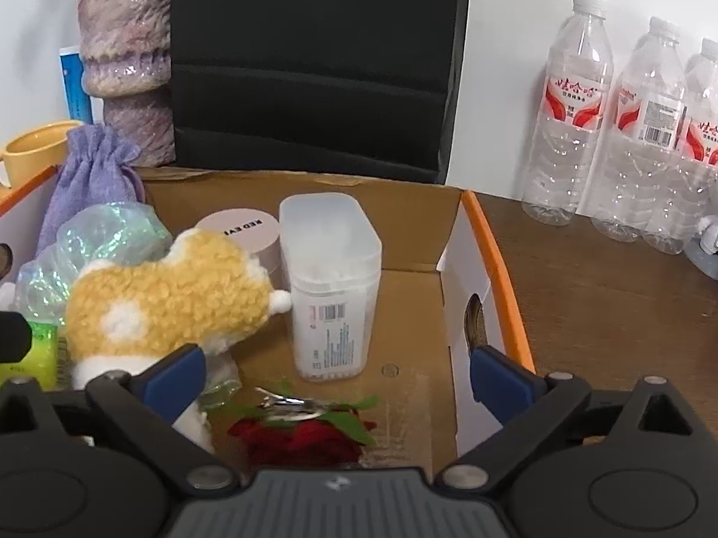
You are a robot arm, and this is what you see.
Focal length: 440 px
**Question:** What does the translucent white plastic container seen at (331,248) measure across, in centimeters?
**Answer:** roughly 4 centimetres

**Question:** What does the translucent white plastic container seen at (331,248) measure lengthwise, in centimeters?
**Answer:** close to 10 centimetres

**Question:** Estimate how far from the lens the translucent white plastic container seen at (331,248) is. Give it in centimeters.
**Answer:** I'd estimate 20 centimetres.

